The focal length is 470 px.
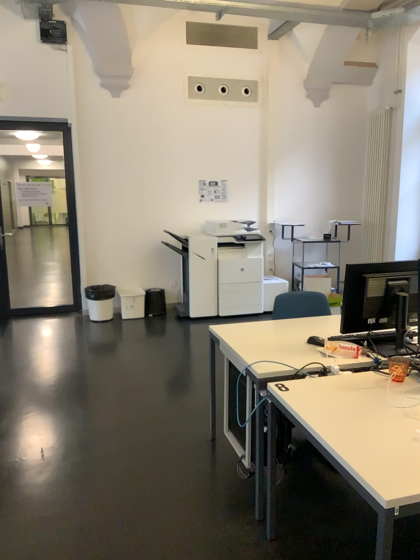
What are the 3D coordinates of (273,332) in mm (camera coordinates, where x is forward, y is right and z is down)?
(2674, 367, 335)

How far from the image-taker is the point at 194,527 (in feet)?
7.10

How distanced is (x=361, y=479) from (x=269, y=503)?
0.95 metres

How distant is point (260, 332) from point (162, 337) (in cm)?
245

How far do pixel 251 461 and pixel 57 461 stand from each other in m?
1.15

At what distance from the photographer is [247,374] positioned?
2.23 metres

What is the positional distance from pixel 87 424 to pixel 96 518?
0.94m

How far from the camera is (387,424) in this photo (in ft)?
5.28

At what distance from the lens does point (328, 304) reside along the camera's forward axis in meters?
3.28

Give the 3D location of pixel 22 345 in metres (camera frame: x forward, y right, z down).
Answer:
(4.68, -1.87, 0.72)

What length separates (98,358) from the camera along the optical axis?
4.32 meters

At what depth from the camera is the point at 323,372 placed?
82.6 inches

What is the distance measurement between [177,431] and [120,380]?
976mm

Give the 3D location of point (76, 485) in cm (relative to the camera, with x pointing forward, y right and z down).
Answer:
(246, -70, 111)

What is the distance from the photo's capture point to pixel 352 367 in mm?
2113

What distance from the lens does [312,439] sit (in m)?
1.58

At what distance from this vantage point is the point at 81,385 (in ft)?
12.3

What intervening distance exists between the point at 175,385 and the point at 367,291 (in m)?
1.95
